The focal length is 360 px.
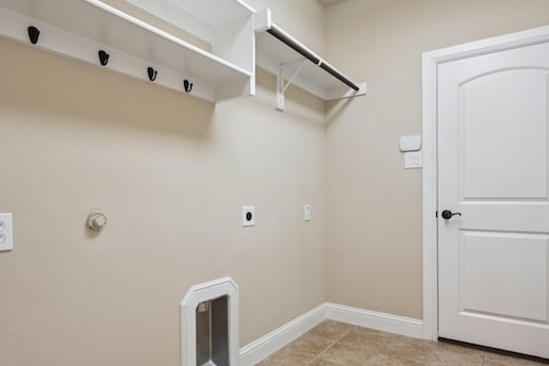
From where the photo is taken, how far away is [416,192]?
2.64 meters

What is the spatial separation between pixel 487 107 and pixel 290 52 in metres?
1.36

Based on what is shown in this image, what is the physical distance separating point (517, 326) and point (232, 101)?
227 centimetres

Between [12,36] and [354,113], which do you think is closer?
[12,36]

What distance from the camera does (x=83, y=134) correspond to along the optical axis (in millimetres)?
1334

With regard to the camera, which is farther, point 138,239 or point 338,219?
point 338,219

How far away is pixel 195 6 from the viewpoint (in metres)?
1.67

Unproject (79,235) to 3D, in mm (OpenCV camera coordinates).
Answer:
(-725, 196, 1311)

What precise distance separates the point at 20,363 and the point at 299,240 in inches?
72.1

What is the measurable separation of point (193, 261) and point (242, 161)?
0.66 metres

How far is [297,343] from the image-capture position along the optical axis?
2.48m

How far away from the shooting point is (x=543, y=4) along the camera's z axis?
7.45ft

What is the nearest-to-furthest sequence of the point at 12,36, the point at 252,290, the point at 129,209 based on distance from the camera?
1. the point at 12,36
2. the point at 129,209
3. the point at 252,290

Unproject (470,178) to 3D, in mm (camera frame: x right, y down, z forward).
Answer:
(1331, -31, 2458)

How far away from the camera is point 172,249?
5.49 ft

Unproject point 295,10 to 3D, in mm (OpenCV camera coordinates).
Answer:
(151, -1267, 2670)

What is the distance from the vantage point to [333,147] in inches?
119

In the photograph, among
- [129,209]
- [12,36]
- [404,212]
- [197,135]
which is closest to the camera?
[12,36]

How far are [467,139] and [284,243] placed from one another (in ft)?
4.70

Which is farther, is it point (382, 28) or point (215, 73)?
point (382, 28)

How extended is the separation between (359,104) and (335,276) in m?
1.41

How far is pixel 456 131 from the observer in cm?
252

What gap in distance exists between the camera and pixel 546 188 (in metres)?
2.23
